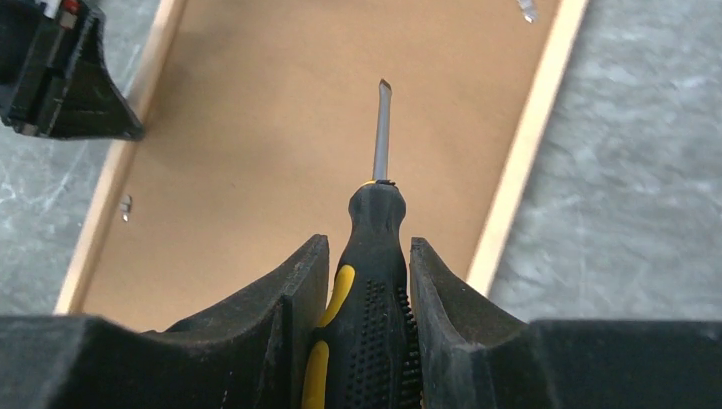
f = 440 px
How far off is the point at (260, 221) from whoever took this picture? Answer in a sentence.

Looking through the camera, the point at (260, 221) is about 343 mm away.

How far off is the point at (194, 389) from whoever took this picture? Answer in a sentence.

Looking through the camera, the point at (194, 389) is about 52 mm away.

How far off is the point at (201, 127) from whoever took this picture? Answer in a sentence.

Looking through the camera, the point at (201, 127) is about 367 mm away.

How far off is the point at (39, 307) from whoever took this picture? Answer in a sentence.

Looking through the camera, the point at (39, 307) is about 425 mm away.

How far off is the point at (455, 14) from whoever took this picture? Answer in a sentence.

Looking through the camera, the point at (455, 14) is about 302 mm away.

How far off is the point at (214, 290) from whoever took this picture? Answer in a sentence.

Looking through the camera, the point at (214, 290) is about 353 mm away.

